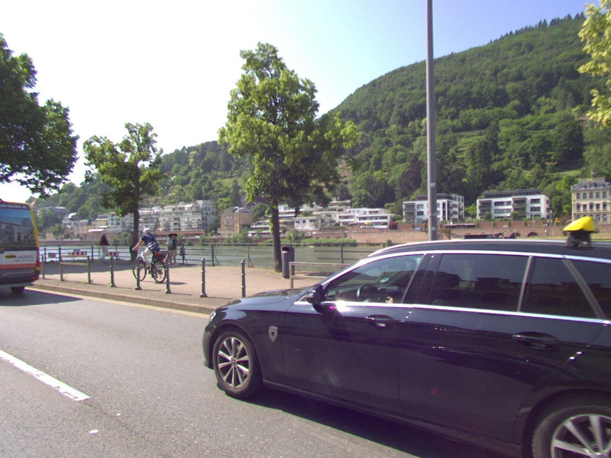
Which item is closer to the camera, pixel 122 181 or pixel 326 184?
pixel 326 184

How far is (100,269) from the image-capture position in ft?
66.5

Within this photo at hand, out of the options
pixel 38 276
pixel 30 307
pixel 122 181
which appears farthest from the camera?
pixel 122 181

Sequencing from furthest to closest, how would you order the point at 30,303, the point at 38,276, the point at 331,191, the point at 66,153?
the point at 66,153 → the point at 331,191 → the point at 38,276 → the point at 30,303

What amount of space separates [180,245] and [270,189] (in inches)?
368

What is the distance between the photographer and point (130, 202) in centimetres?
2372

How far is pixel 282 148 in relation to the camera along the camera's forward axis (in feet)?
44.1

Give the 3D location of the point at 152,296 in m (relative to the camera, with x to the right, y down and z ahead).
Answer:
(-3.72, 1.61, 10.40)

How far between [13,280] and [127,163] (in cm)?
1415

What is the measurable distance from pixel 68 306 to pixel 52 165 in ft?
69.9

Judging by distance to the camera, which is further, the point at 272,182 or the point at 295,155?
the point at 272,182

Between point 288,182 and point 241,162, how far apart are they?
6.54ft

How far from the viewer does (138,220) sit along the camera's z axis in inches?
962

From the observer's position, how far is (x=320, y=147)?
14.5m

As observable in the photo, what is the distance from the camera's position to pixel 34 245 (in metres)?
11.7

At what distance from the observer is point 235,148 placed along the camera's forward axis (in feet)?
49.8

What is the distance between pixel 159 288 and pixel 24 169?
20.4m

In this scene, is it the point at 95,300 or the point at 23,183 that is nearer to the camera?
the point at 95,300

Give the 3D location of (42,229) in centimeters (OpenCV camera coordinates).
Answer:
(-743, 1, 1210)

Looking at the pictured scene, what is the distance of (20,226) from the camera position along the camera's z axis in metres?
11.5

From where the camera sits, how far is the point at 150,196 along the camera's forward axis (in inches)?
958

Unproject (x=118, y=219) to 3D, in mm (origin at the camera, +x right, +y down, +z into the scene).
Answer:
(-10384, -507, 23705)

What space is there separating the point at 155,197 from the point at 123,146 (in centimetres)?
321
